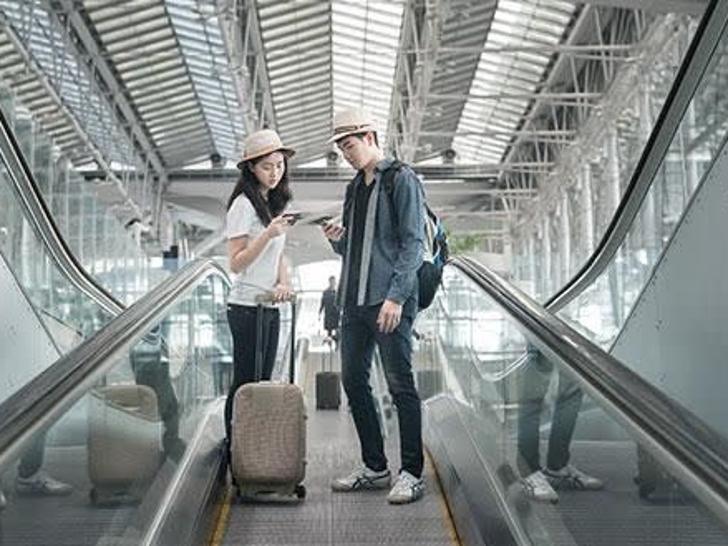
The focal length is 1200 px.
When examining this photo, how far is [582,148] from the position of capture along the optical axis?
23.1 meters

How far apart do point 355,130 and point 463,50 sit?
1269 cm

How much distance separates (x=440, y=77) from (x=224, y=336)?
53.6ft

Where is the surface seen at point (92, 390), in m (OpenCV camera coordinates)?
(-0.72, 0.31, 3.18)

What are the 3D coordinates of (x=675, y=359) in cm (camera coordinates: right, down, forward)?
(149, 41, 581)

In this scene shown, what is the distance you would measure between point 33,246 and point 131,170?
73.4 feet

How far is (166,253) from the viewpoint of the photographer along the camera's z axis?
1076 inches

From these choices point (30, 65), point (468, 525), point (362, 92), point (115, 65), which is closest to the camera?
point (468, 525)

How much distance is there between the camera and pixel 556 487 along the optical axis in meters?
3.60

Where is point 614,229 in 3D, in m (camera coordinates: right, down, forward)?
(1.42, -0.25, 6.87)

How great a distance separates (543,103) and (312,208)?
10.2m

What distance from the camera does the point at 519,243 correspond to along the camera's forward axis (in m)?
34.0

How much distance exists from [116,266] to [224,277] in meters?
5.46

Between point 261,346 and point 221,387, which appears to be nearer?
point 261,346

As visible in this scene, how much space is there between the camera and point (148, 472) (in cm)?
409

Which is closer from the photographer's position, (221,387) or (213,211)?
(221,387)

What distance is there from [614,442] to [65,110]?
62.9 feet

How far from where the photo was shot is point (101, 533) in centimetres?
326

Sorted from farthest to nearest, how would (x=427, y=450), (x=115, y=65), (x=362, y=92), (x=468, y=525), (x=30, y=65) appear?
(x=362, y=92) > (x=115, y=65) > (x=30, y=65) > (x=427, y=450) > (x=468, y=525)

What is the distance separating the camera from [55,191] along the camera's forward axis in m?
9.36

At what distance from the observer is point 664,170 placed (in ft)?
19.6

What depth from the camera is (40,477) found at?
265 centimetres

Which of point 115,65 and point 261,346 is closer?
point 261,346
